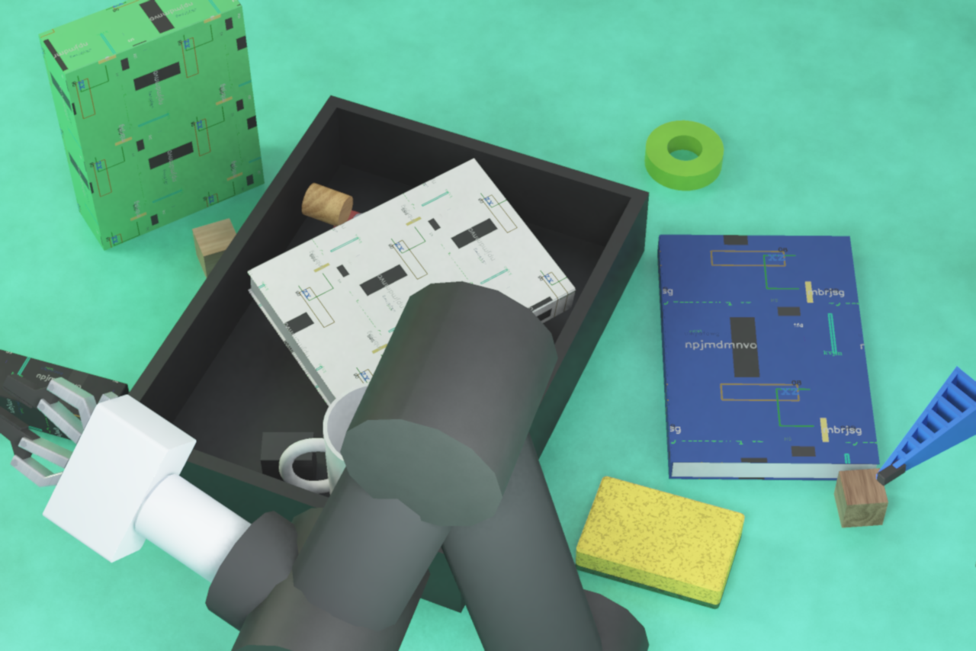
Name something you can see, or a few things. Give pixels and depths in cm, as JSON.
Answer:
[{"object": "block", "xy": [860, 498], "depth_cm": 159.7}, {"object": "box", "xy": [154, 111], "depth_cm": 172.0}]

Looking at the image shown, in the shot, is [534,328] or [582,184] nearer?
[534,328]

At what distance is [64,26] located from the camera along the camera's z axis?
5.492 feet

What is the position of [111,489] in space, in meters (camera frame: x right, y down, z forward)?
(-0.241, 0.105, 1.322)

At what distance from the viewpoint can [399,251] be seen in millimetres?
1704

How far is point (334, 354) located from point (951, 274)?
0.547m

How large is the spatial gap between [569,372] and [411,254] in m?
0.165

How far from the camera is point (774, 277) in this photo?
5.748 feet

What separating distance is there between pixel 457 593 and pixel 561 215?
1.295 ft

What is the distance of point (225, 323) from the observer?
172.3 cm

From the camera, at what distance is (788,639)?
5.102 feet

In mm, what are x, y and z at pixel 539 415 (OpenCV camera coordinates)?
(40, 70, 1613)

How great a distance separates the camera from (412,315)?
3.938 feet

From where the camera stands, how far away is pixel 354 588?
1241mm

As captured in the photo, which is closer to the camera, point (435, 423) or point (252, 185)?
point (435, 423)

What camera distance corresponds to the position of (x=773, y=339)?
170.9 centimetres

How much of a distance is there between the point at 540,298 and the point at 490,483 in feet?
1.801

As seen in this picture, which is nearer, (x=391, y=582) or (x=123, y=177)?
(x=391, y=582)
